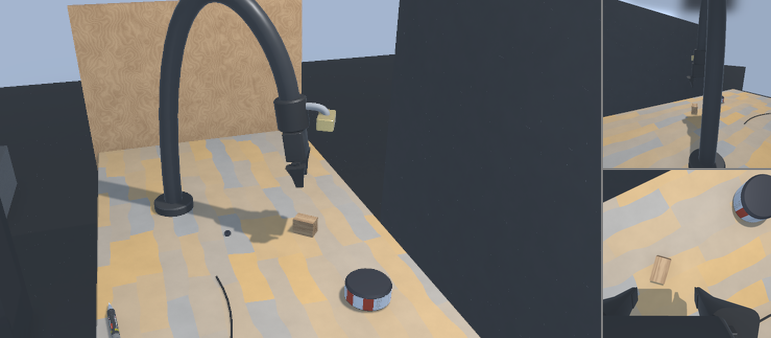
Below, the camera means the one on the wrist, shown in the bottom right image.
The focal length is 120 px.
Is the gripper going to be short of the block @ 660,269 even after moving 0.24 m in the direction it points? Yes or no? No
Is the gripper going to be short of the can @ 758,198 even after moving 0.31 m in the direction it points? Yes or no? No
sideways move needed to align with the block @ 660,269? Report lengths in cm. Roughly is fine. I'd say 2 cm to the left.
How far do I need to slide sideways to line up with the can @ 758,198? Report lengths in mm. Roughly 166 mm to the right.
